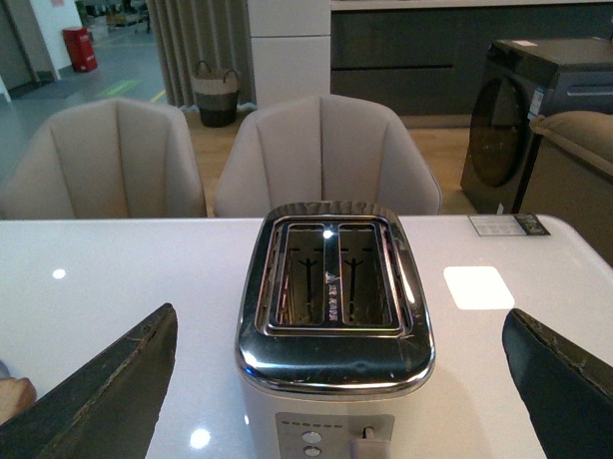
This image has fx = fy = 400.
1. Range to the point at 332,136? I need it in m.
0.909 metres
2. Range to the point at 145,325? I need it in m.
0.088 metres
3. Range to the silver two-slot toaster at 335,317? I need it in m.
0.305 metres
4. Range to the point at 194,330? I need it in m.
0.545 metres
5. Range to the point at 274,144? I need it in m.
0.888 metres
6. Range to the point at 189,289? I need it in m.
0.619 metres
